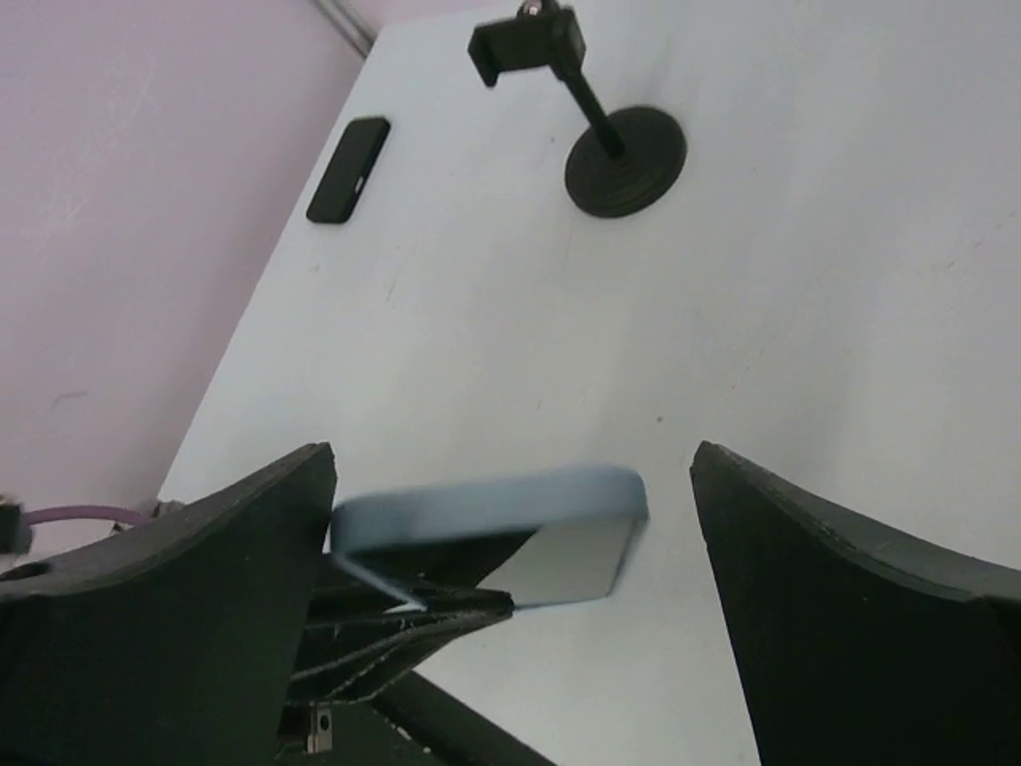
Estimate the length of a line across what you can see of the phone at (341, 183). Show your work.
Actual size ≈ 14.9 cm
Edges: (324, 222), (372, 117)
Apparent size = √((372 - 324)² + (222 - 117)²) = 115 px
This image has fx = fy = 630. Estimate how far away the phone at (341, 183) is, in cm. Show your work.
Depth = focal length × actual size / apparent size = 630 × 14.9 / 115 = 81.6 cm
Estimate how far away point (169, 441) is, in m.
0.806
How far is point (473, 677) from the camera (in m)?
0.468
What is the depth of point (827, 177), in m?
0.461
